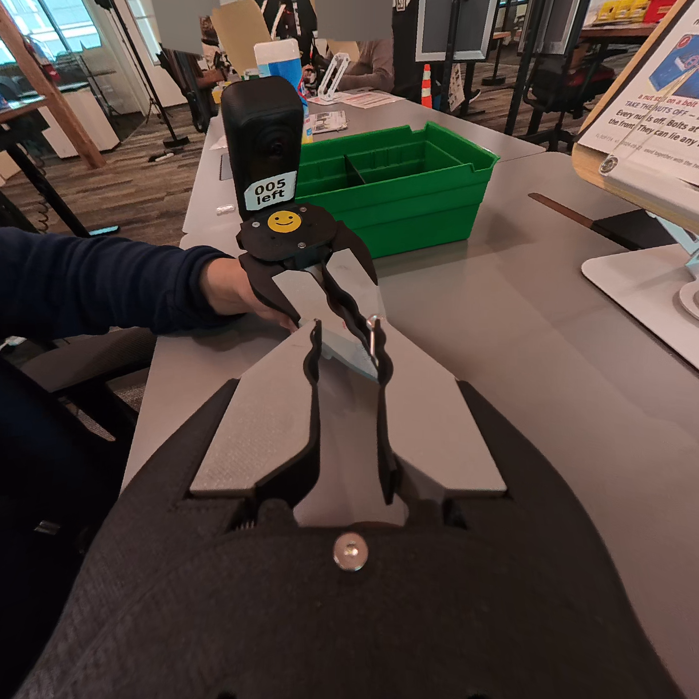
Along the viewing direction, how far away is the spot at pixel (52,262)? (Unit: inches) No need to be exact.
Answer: 12 in
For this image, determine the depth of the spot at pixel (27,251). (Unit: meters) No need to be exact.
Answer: 0.31 m
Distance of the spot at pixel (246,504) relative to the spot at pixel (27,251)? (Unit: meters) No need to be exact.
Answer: 0.42 m
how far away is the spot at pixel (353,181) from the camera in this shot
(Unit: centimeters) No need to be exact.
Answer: 45 cm
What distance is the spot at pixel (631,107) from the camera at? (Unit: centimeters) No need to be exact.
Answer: 25 cm
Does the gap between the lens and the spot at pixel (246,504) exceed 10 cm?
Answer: Nope
